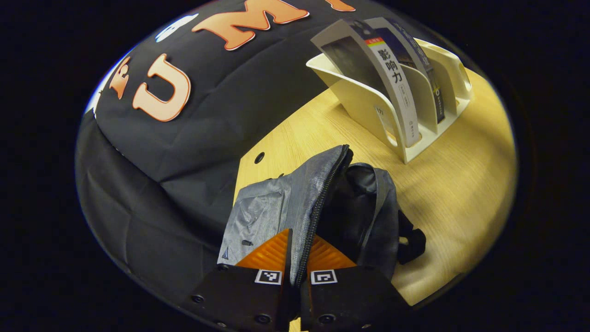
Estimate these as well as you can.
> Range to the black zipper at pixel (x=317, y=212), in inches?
Around 4.1 inches.
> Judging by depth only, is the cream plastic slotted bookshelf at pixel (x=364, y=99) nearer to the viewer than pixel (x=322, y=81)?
Yes.
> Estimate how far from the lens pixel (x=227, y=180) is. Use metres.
Around 0.799 metres.
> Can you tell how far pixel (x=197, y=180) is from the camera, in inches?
Around 28.9 inches.
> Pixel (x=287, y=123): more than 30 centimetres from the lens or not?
Yes.
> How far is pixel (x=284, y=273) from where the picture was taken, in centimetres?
Around 6.6 centimetres.
